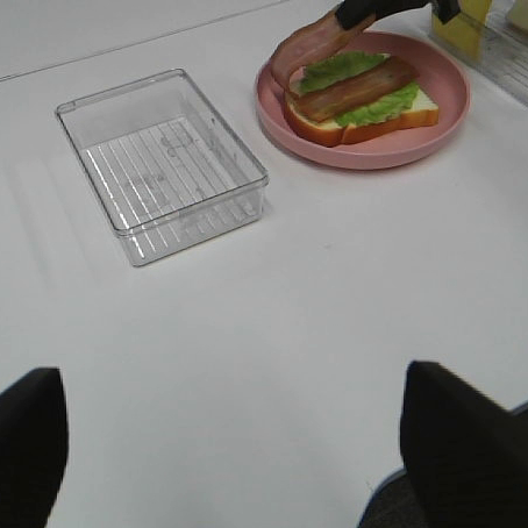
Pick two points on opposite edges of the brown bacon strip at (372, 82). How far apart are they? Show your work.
Actual span ≈ 11.9 cm
Endpoints: (304, 113), (411, 66)
Apparent span = √((411 − 304)² + (113 − 66)²) = 117 px
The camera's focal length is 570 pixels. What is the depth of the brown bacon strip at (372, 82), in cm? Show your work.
Distance from the camera = focal length × actual span ÷ apparent span = 570 × 11.9 ÷ 117 = 58.0 cm
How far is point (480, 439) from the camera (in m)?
0.089
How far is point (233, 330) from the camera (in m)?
0.427
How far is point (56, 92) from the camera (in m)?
0.645
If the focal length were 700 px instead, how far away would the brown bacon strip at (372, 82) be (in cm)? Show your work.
Distance from the camera = focal length × actual span ÷ apparent span = 700 × 11.9 ÷ 117 = 71.2 cm
